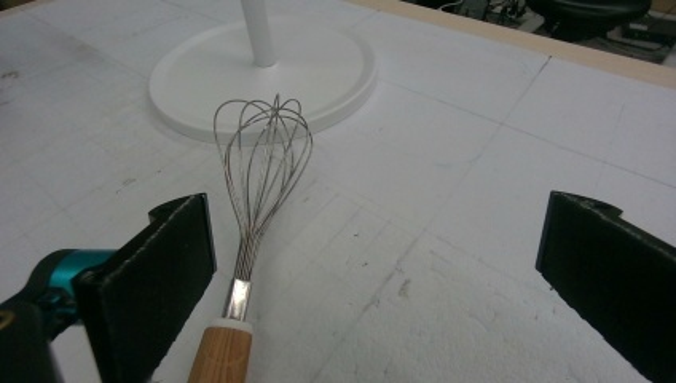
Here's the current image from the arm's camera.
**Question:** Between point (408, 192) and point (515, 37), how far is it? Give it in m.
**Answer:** That's roughly 0.253 m.

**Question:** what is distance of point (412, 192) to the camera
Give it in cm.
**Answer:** The depth is 22.3 cm.

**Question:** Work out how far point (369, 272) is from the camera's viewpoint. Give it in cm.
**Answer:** The depth is 18.7 cm.

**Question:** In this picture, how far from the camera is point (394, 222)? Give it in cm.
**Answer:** Point (394, 222) sits about 20.8 cm away.

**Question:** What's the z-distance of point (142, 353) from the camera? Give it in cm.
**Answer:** Roughly 6.4 cm.

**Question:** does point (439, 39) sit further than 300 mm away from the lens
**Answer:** yes

